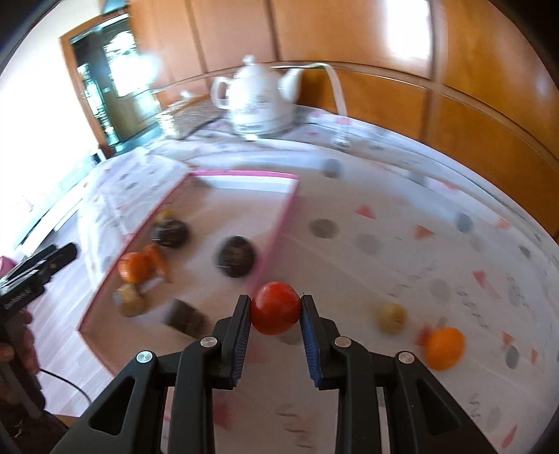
Q1. After a horizontal flip of this frame, like a selfie preview, where would the small yellow fruit at x=391, y=316 appear: left or right?
A1. Left

Q2. Splitting the image down the middle and listing items per half, on which half's list, left or right, does the orange at x=445, y=347 appear?
A2. Right

Q3. Cutting a taut straight cable from the camera to each object, which object, the small yellow fruit at x=391, y=316 or the small red tomato-like fruit at x=276, y=305, gets the longer cable?
A3. The small yellow fruit

Q4. If the image were rotated 180 degrees, which side of the small red tomato-like fruit at x=276, y=305 would the orange at x=445, y=347 be on, right or left?
A4. Left

Q5. Hooking the small yellow fruit at x=391, y=316 and towing it rightward across the picture would take it which way, toward the centre or away from the centre?
A5. Away from the centre

Q6. Would the small yellow fruit at x=391, y=316 need a longer hook than the small red tomato-like fruit at x=276, y=305 to pull it in to the camera?
A6. Yes

